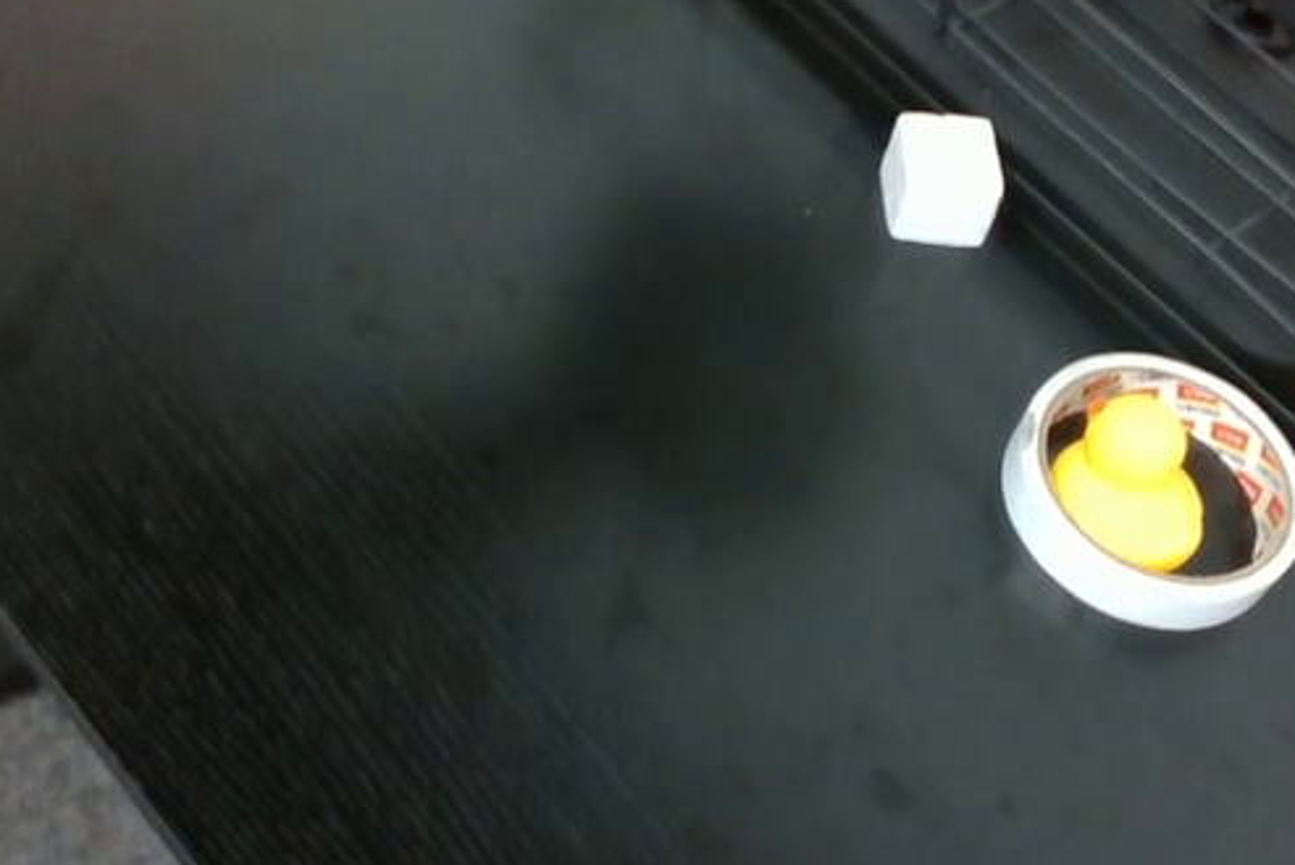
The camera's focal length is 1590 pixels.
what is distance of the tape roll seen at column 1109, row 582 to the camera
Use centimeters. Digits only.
49.5
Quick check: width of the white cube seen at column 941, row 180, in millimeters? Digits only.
45
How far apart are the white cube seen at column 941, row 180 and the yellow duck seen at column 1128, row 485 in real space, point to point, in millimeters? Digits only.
131
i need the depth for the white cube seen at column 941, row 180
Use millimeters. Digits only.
551
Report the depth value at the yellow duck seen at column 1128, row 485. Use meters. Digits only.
0.497
